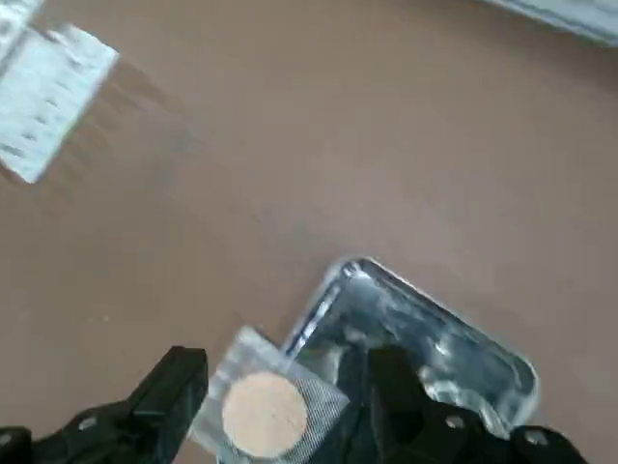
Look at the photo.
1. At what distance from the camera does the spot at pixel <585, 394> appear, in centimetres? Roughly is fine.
The depth is 31 centimetres.
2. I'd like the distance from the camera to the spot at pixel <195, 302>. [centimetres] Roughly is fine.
About 42 centimetres.
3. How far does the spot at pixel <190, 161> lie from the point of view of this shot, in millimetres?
Approximately 456 millimetres.
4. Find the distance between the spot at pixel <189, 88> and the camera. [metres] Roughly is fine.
It's about 0.47 metres away.
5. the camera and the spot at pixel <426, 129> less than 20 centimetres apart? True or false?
false
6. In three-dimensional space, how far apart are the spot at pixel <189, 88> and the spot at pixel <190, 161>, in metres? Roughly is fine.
Approximately 0.10 metres.
